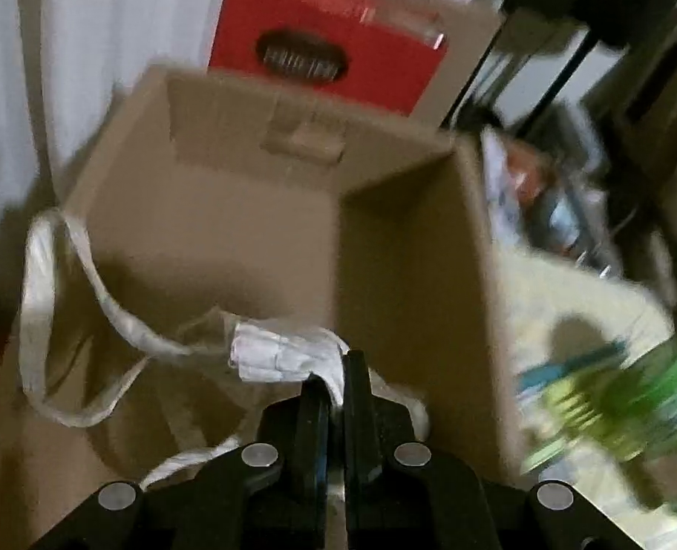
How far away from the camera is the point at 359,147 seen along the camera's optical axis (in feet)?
1.04

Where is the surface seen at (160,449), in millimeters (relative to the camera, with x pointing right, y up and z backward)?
(-94, -94, -219)

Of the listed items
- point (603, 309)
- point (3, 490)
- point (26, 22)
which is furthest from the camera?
point (603, 309)

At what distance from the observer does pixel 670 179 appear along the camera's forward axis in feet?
2.65

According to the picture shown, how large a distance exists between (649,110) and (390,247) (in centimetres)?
95.7

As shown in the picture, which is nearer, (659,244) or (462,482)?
(462,482)

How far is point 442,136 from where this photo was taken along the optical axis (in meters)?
0.31

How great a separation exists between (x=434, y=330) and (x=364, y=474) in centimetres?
22.4

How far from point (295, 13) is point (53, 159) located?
0.34 meters

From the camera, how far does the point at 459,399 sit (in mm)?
249

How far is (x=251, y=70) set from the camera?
516 millimetres

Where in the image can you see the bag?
[159,349]

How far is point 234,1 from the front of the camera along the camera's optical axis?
0.44 m

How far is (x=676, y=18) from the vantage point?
75.5 cm

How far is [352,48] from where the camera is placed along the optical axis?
0.49 meters

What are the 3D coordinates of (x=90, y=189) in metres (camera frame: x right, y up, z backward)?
(-0.121, 0.040, -0.198)

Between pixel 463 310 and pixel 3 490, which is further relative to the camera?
pixel 463 310

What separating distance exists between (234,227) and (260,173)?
0.168 ft
